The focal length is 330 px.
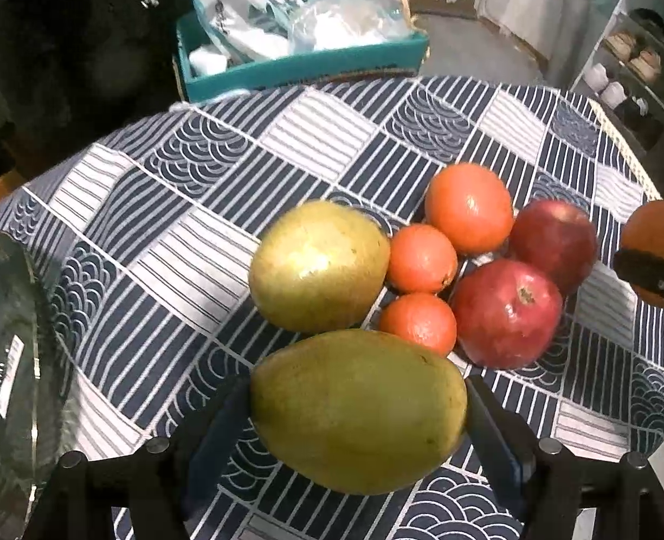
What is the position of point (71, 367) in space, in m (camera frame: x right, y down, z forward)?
(-0.174, 0.061, 0.164)

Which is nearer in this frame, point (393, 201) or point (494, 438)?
point (494, 438)

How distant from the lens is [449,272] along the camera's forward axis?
7.50 inches

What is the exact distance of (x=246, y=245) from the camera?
222 mm

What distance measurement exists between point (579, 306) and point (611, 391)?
0.255 ft

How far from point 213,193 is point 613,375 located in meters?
0.35

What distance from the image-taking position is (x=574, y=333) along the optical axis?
20.7 centimetres

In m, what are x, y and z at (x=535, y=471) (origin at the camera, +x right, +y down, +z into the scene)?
(0.048, 0.048, 0.058)

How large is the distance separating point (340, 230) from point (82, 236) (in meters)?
0.20

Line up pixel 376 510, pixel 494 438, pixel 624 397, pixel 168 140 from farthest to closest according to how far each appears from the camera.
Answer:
pixel 168 140
pixel 624 397
pixel 376 510
pixel 494 438

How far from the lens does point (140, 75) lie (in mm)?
441

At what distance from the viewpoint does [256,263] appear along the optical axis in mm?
161

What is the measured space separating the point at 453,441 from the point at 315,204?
13.1 cm

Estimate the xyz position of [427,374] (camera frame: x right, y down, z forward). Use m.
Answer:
(0.029, 0.032, 0.095)

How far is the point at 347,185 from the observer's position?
0.25 metres

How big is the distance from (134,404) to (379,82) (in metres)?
0.32

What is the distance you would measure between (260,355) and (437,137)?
0.24 m

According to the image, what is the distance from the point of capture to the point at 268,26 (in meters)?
0.38

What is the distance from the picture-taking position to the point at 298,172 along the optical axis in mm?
253

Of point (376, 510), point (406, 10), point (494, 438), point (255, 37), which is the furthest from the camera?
point (255, 37)

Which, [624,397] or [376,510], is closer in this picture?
[376,510]

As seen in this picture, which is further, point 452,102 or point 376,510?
point 452,102

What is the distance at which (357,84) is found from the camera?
0.902 feet
